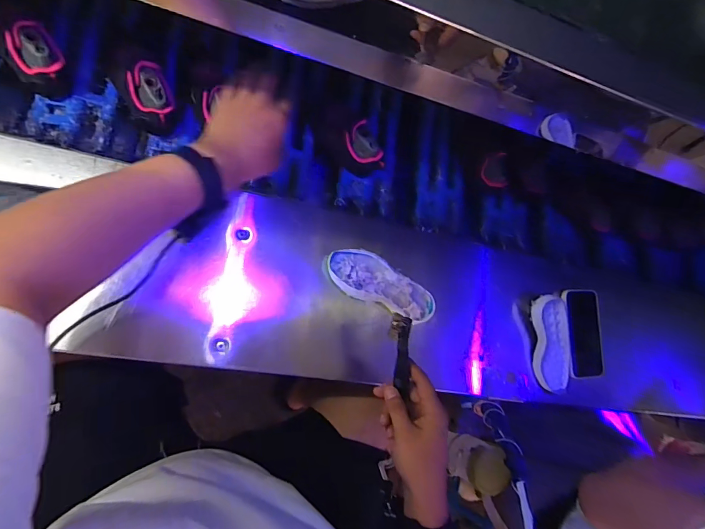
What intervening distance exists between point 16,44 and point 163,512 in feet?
1.808

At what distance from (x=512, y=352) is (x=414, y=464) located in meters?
0.393

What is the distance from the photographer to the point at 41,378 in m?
0.263

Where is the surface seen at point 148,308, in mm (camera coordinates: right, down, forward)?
(-334, 72, 663)

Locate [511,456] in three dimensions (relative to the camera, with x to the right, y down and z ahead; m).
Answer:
(0.206, 0.249, 0.523)

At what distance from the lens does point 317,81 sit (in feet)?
2.176

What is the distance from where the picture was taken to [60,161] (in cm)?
50.1

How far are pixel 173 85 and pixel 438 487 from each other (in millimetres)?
639

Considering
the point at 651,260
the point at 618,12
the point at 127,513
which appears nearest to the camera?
the point at 127,513

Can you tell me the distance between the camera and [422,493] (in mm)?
452

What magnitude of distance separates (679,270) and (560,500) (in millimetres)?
614

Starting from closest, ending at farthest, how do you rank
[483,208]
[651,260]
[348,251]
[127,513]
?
1. [127,513]
2. [348,251]
3. [483,208]
4. [651,260]

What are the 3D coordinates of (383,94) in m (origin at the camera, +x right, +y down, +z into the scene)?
(0.057, -0.309, 0.731)

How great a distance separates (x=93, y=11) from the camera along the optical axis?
1.879 feet

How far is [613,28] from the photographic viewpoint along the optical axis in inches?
14.58

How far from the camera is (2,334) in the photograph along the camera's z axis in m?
0.244

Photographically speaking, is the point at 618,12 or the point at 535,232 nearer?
the point at 618,12

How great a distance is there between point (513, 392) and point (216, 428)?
0.907 m

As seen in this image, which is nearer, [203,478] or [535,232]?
[203,478]

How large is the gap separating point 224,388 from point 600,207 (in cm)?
111.2

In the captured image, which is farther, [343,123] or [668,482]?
[343,123]

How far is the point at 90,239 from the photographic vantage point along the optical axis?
34.8 cm

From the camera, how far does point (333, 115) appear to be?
2.161 ft
